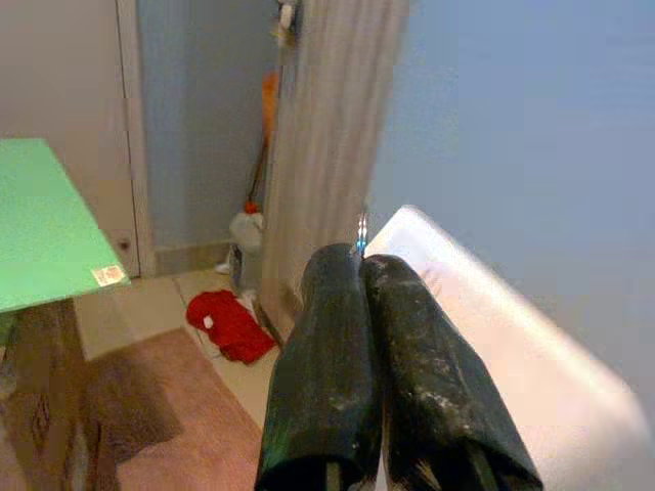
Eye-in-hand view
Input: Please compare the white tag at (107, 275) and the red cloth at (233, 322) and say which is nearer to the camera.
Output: white tag
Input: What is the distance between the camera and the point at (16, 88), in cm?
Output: 89.5
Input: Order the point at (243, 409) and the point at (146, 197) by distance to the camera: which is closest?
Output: point at (243, 409)
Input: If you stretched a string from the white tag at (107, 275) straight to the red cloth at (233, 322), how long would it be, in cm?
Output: 67.9
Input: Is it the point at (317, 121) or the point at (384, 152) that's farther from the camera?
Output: point at (317, 121)
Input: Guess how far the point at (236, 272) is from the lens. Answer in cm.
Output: 117.6
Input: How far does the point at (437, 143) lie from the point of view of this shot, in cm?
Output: 32.6
